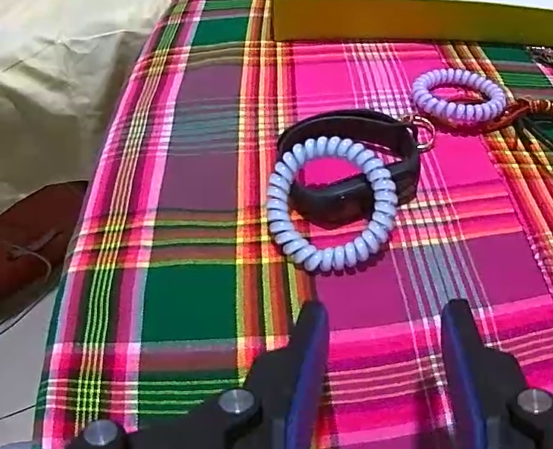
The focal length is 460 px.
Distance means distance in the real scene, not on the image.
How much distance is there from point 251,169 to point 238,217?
0.029m

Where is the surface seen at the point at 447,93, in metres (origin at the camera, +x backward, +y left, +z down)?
(-0.241, -0.096, -0.075)

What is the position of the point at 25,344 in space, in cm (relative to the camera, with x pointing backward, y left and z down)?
(-71.6, 46.0, 21.4)

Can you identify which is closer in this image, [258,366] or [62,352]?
[258,366]

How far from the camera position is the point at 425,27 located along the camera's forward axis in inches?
10.62

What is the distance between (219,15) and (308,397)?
0.957 ft

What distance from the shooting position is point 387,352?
6.11 inches

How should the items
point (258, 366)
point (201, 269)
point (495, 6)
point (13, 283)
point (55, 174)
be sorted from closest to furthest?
1. point (258, 366)
2. point (201, 269)
3. point (495, 6)
4. point (55, 174)
5. point (13, 283)

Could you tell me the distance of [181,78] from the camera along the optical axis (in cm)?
26.2

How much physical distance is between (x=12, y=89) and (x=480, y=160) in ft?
1.654

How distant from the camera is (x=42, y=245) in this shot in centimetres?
73.5

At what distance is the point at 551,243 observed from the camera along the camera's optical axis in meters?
0.175

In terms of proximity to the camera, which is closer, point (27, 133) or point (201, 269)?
point (201, 269)

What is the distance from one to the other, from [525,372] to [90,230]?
0.189 meters

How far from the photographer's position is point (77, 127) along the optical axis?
0.518 meters

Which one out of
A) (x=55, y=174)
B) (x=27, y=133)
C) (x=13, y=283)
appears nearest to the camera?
(x=27, y=133)

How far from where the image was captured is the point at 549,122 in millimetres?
222

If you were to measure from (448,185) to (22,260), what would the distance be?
753 mm

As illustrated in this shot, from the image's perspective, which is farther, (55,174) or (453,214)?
(55,174)

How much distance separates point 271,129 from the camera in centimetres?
23.1

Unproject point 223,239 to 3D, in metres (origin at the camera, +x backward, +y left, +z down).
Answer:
(-0.191, 0.022, 0.006)

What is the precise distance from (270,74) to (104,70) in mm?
322

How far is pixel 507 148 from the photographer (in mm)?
212
